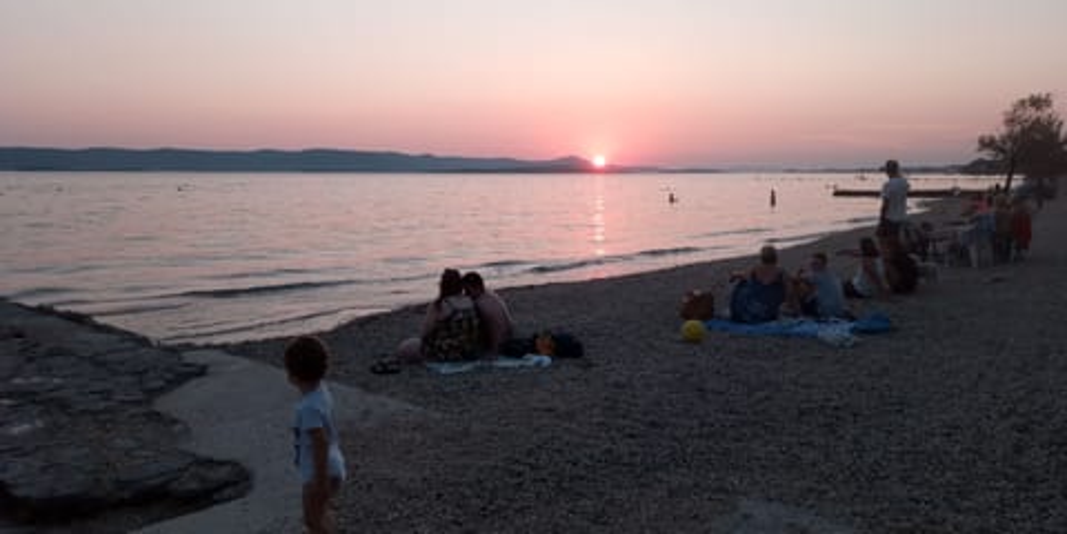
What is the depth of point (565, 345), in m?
9.609
